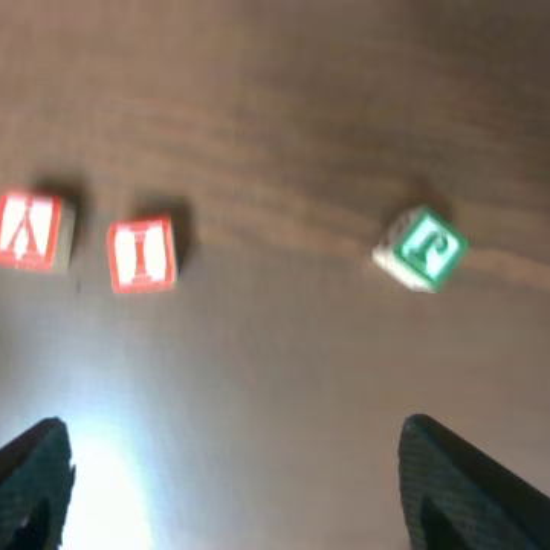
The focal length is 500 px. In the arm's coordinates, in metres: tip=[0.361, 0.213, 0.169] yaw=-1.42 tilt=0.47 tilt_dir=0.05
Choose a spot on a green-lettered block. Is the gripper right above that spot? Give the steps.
Green-lettered block: pixel (420, 249)
Where the gripper would land: (211, 347)
Gap right in the image: about 0.104 m
Gap up in the image: about 0.053 m
Image right, in the arm's axes = (cos(yaw), sin(yaw)) = (cos(-1.42), sin(-1.42)) = (0.150, -0.989)
Image up, in the arm's axes = (-sin(yaw), cos(yaw)) = (0.989, 0.150)
Move = gap right * image right + gap up * image up = 0.104 * (0.150, -0.989) + 0.053 * (0.989, 0.150) = (0.068, -0.095) m
Target = tip + move = (0.361, 0.213) + (0.068, -0.095) = (0.429, 0.118) m
Length of the move = sqrt(0.068^2 + (-0.095)^2) = 0.117 m
Lined up (within 0.02 m)? 0.117 >= 0.02, so no
